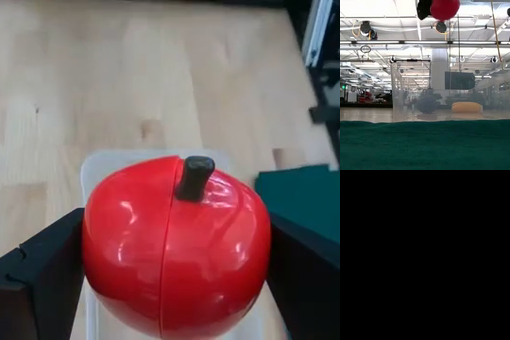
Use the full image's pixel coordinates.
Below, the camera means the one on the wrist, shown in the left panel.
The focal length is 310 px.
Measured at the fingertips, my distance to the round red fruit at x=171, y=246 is 3 cm.
